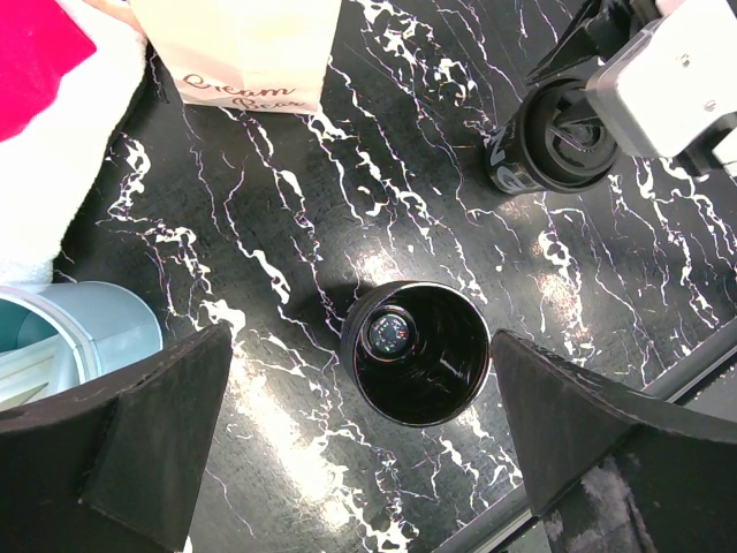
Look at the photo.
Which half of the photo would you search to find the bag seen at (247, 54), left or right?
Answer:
left
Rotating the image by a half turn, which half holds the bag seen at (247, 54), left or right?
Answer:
right
